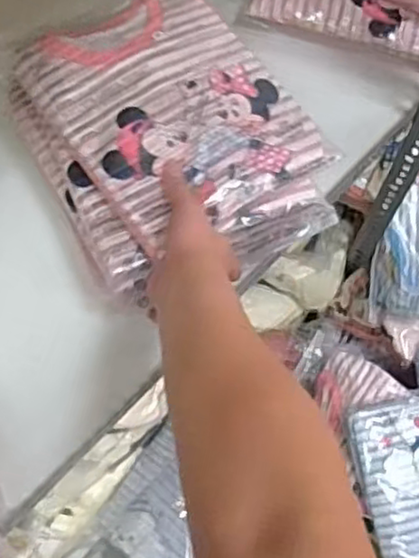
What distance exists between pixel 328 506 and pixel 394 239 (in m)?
0.802

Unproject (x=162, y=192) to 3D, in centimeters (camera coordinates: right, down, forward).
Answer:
(-4.4, -8.2, 61.9)

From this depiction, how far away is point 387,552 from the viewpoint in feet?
3.074

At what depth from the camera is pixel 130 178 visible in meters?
0.616

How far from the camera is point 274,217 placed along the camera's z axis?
64.5cm

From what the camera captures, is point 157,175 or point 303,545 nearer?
point 303,545

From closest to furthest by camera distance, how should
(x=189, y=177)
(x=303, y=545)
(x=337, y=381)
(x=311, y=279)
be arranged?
(x=303, y=545), (x=189, y=177), (x=337, y=381), (x=311, y=279)

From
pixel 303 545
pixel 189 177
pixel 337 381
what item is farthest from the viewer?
pixel 337 381

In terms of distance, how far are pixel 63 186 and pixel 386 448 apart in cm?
62.4

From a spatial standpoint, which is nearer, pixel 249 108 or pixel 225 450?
pixel 225 450

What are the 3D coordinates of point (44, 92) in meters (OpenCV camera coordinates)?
(-0.162, -0.185, 0.654)

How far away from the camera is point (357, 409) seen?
3.302 feet

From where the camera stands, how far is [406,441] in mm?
978

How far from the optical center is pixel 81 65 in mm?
664

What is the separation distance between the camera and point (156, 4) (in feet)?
2.348

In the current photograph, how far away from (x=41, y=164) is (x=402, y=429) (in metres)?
0.654

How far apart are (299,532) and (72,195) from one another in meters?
0.425

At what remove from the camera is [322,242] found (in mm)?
1141

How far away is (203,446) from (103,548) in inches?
36.11

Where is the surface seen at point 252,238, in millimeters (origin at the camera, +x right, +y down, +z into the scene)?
(43, -40, 651)

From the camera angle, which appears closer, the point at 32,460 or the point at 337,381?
the point at 32,460

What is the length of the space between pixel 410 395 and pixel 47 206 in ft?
2.034

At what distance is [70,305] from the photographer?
0.750 m
